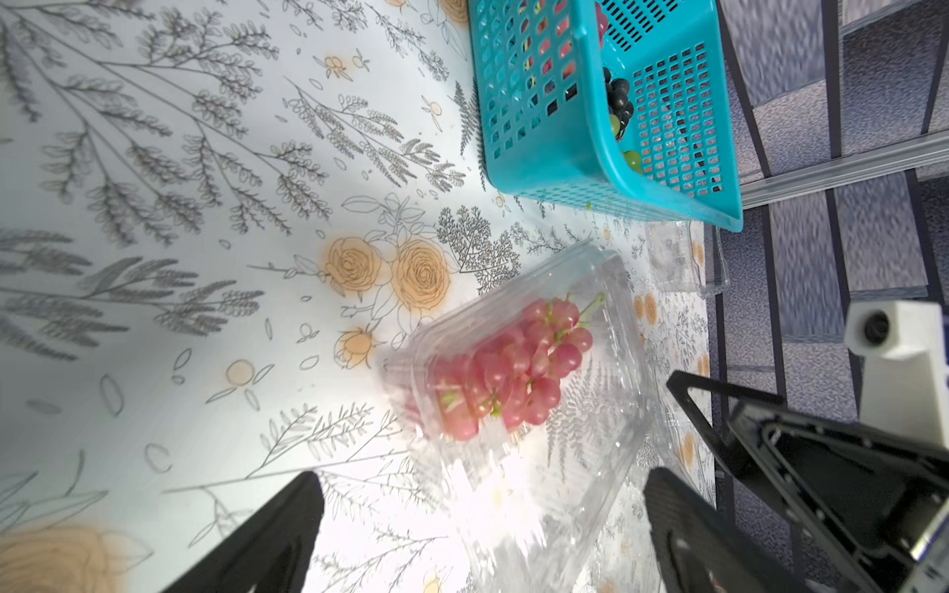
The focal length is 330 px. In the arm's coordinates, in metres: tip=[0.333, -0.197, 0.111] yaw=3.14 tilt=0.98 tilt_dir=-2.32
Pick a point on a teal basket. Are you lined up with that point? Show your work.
Teal basket: pixel (555, 159)
Going straight down, the gripper lands at: (343, 434)
Error right in the image ≈ 0.078 m
Error up in the image ≈ 0.135 m
Image right, in the arm's axes = (cos(yaw), sin(yaw)) = (cos(3.14), sin(3.14)) = (-1.000, 0.002)
Image up, in the arm's axes = (-sin(yaw), cos(yaw)) = (-0.002, -1.000)
Move = error right · image right + error up · image up = 0.078 · (-1.000, 0.002) + 0.135 · (-0.002, -1.000) = (-0.078, -0.135) m
New position = tip + move = (0.333, -0.197) + (-0.078, -0.135) = (0.255, -0.332) m
Distance to move = √((-0.078)² + (-0.135)²) = 0.156 m
Lined up (within 0.02 m)? 0.156 ≥ 0.02, so no
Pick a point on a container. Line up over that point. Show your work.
Container: pixel (525, 487)
Going straight down, the gripper lands at: (343, 434)
Error right in the image ≈ 0.137 m
Error up in the image ≈ -0.053 m
Image right, in the arm's axes = (cos(yaw), sin(yaw)) = (cos(3.14), sin(3.14)) = (-1.000, 0.002)
Image up, in the arm's axes = (-sin(yaw), cos(yaw)) = (-0.002, -1.000)
Move = error right · image right + error up · image up = 0.137 · (-1.000, 0.002) + (-0.053) · (-0.002, -1.000) = (-0.137, 0.053) m
New position = tip + move = (0.333, -0.197) + (-0.137, 0.053) = (0.196, -0.144) m
Distance to move = √((-0.137)² + 0.053²) = 0.147 m
Lined up to begin with (within 0.02 m)? 0.147 ≥ 0.02, so no
